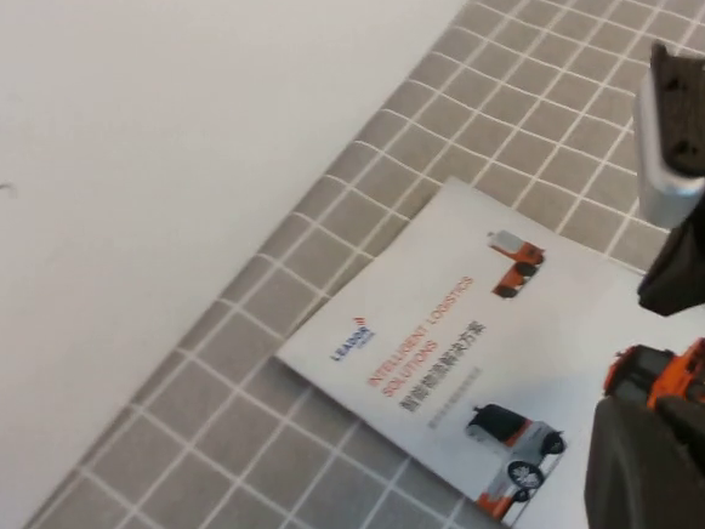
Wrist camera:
Question: how much behind the cover at [461, 368] is point [543, 43]
(in m) Roughly is fine. Return JSON.
Answer: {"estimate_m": 0.25}

Question: Report the depth value at point [18, 518]. (in m) Roughly is fine. Return JSON.
Answer: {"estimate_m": 0.44}

Question: Find the depth of point [182, 40]. (in m) Roughly is fine. Return JSON.
Answer: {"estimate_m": 0.42}

Question: Order point [512, 13] and point [323, 50] by distance to the camera: which is closest? Return JSON.
Answer: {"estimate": "point [323, 50]"}

